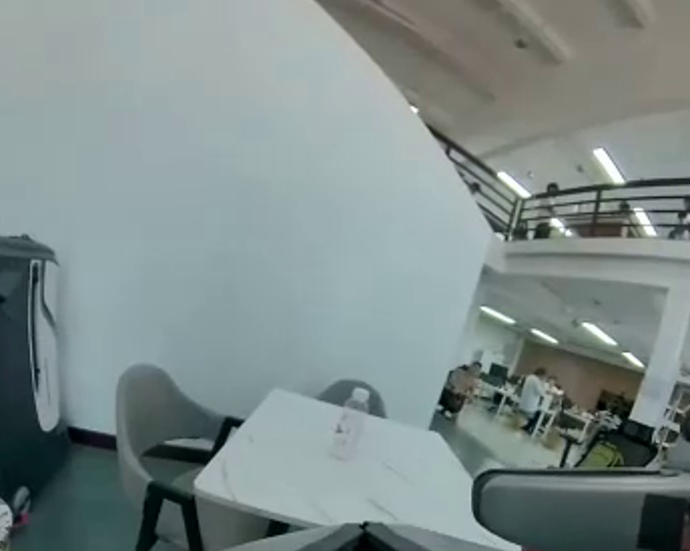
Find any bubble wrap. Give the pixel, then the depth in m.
This photo doesn't show any bubble wrap.
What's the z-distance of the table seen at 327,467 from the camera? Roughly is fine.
0.6 metres
